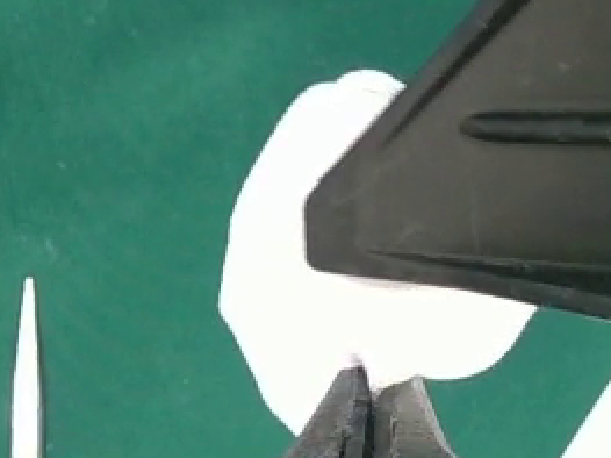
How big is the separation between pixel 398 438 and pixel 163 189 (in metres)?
0.16

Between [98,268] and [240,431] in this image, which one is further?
[240,431]

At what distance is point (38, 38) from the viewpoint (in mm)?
241

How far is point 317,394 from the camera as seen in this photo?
0.454 feet

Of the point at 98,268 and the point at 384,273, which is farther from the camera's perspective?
the point at 98,268

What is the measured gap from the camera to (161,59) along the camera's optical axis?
0.25m

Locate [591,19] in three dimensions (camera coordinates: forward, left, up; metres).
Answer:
(0.114, -0.037, 0.027)

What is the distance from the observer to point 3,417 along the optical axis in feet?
0.87

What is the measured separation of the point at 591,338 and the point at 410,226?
194mm

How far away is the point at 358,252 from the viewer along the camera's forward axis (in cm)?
14.0

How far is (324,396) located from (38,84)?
0.15 metres

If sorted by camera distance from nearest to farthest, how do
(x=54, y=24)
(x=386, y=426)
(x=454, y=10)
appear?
(x=386, y=426), (x=54, y=24), (x=454, y=10)

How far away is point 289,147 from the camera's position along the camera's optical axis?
13.5 centimetres

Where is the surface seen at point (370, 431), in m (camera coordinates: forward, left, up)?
(0.127, -0.009, -0.028)

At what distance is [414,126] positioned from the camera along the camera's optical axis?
0.13m

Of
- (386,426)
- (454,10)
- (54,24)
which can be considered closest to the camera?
(386,426)

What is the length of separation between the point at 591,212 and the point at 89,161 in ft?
0.54

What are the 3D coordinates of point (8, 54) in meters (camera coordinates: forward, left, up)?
(0.241, 0.074, 0.044)

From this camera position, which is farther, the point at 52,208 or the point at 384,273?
the point at 52,208

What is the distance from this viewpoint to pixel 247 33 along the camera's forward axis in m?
0.25

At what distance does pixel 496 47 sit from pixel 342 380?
5.3 cm

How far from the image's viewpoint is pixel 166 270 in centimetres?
26.5
